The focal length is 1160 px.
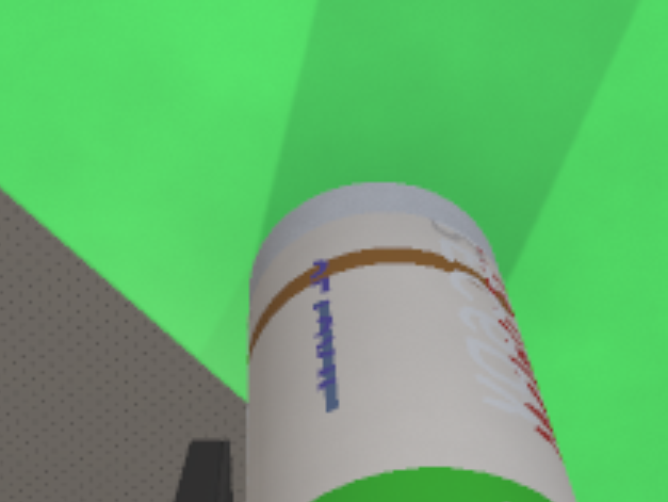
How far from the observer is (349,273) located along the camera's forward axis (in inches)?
10.24

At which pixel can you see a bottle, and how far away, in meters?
[410,490], 0.202 meters

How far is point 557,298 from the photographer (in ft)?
1.033

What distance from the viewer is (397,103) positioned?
11.09 inches

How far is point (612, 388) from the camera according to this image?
0.332m
